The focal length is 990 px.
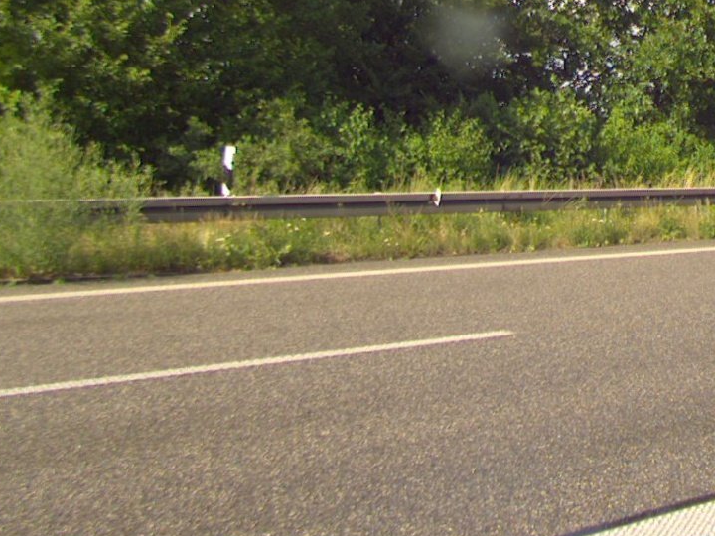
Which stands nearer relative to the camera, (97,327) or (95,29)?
(97,327)

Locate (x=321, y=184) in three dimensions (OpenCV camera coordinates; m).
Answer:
(-0.53, -1.23, 15.45)

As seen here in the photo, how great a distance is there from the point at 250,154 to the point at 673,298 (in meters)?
7.88

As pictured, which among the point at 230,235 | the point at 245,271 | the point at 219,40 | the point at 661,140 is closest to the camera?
the point at 245,271

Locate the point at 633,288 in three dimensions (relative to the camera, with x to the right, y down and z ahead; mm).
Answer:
(2688, 221, 9483)

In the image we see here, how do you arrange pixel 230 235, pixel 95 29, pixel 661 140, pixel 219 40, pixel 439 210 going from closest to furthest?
1. pixel 230 235
2. pixel 439 210
3. pixel 95 29
4. pixel 219 40
5. pixel 661 140

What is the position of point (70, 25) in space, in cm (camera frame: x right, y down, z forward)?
(-413, -347, 1545)

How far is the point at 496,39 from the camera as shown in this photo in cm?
2108

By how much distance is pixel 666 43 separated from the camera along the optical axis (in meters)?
20.9

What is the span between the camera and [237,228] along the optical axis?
40.7 feet

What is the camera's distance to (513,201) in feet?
47.1

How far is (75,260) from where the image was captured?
38.6 feet

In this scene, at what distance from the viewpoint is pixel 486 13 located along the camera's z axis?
779 inches

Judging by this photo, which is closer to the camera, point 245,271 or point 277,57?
point 245,271

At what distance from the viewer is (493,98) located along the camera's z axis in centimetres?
2267

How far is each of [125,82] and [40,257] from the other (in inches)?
169

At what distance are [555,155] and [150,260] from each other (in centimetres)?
853

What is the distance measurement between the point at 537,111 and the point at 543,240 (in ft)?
14.8

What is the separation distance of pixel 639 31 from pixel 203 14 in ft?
39.9

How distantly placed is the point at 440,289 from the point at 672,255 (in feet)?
13.2

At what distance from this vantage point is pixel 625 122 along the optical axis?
60.1 feet

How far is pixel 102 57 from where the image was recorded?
15.0 meters

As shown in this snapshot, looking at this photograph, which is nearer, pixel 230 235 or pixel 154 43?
pixel 230 235
